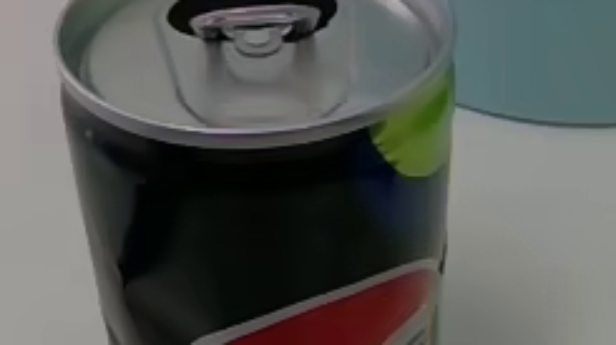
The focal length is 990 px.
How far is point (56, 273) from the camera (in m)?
0.237
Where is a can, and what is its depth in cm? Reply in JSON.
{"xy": [265, 180], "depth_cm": 11.3}
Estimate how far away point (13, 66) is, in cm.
31.5
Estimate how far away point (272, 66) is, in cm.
12.2
